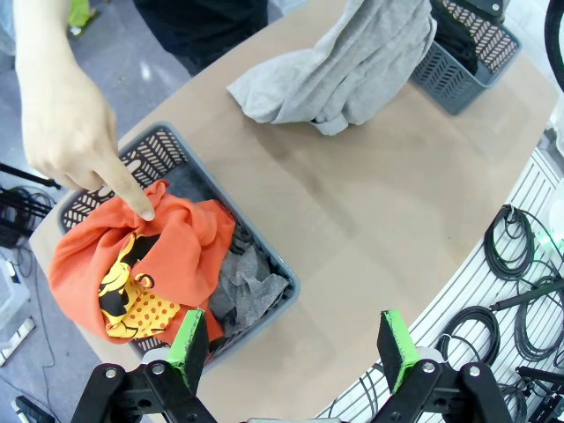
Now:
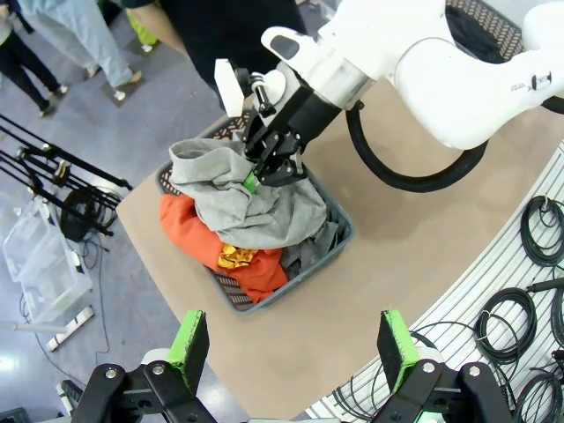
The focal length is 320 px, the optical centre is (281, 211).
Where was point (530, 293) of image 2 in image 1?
[493, 311]
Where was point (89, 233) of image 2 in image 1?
[21, 239]
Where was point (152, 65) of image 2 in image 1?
[82, 49]
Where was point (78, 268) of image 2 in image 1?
[14, 278]
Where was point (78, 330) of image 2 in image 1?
[22, 344]
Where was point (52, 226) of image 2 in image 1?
out of view
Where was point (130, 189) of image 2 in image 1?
[59, 188]
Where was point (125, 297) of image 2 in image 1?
hidden
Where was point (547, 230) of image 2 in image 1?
[512, 242]
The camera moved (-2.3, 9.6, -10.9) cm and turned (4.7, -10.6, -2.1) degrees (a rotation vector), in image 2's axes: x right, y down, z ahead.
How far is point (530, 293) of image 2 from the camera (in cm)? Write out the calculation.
In image 1: (493, 311)
Lens distortion: too large to triangulate
Estimated depth ≈ 59.5 cm
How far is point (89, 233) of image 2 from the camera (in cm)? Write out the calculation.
In image 1: (21, 239)
Lens distortion: too large to triangulate
Estimated depth ≈ 173.4 cm
